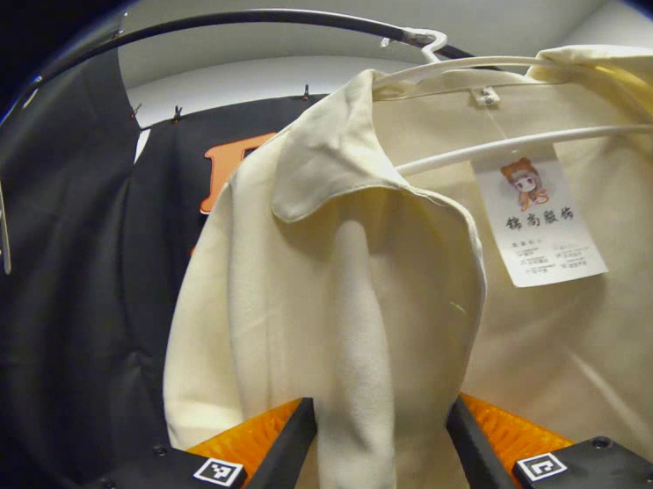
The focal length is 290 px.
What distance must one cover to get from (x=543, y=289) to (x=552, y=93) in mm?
152

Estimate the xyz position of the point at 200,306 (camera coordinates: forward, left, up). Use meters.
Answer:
(0.168, 0.084, -0.043)

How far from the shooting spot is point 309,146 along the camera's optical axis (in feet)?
0.518

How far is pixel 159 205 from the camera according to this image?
844 millimetres

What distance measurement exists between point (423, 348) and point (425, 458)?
0.072 metres

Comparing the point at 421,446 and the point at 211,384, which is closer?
the point at 421,446

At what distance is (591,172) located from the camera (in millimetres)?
103

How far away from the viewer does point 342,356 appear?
0.112 metres

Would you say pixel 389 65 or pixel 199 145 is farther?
pixel 389 65

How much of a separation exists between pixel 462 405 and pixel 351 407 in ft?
0.169

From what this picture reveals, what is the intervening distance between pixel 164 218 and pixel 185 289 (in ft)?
2.661

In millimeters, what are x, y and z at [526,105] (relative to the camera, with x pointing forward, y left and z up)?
(125, -118, 107)

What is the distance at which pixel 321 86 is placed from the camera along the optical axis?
155.0cm

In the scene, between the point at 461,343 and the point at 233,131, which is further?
the point at 233,131

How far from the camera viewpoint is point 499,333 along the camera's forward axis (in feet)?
0.369

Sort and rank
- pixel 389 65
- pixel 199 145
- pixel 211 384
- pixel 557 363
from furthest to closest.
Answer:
1. pixel 389 65
2. pixel 199 145
3. pixel 211 384
4. pixel 557 363

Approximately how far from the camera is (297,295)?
14.6 cm

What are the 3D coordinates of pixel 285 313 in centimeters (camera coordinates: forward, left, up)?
(14.6, 2.3, -4.1)

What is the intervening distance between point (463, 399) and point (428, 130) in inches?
6.78

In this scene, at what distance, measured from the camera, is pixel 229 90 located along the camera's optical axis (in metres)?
1.465

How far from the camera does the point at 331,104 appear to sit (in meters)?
0.169

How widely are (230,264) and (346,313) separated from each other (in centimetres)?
8.4

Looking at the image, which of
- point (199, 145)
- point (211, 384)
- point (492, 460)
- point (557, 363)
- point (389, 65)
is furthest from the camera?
point (389, 65)
